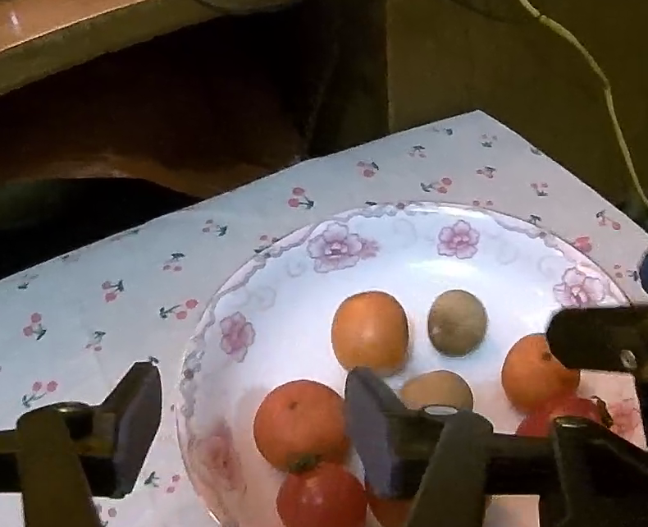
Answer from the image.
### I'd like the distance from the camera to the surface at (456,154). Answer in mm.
361mm

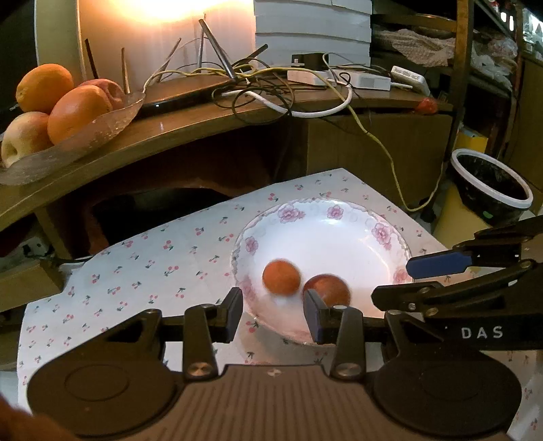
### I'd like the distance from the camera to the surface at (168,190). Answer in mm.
388mm

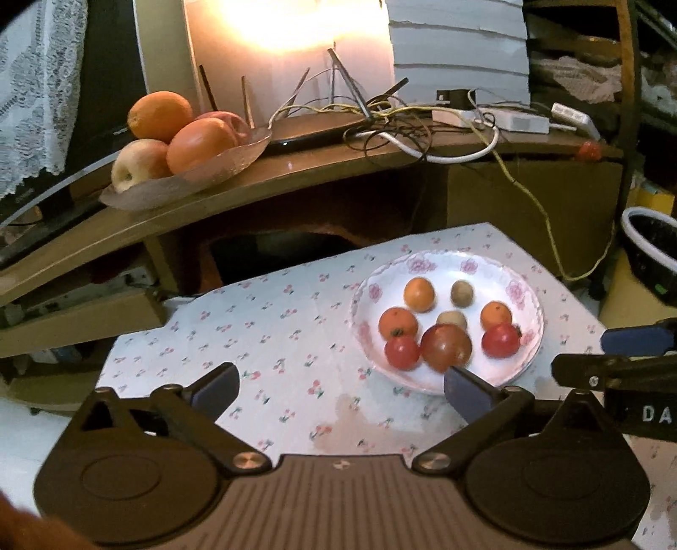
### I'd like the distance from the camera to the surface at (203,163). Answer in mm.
282mm

